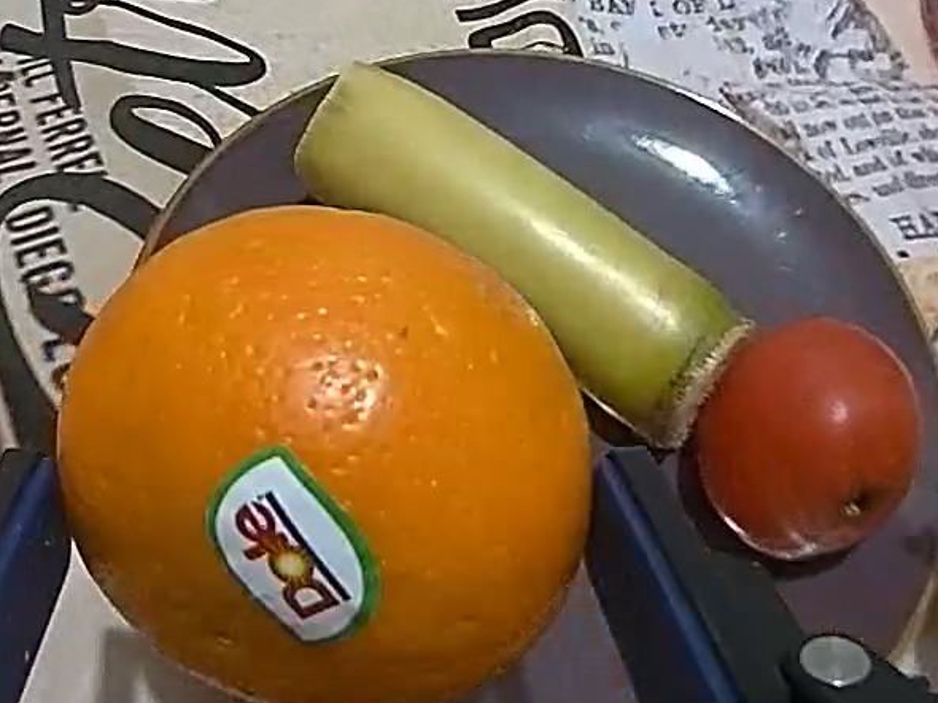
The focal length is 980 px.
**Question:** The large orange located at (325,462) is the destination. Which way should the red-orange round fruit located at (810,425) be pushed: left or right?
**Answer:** left

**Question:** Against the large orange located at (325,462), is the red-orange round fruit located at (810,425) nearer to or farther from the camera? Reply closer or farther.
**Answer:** farther

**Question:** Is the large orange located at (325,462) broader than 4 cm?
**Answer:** yes

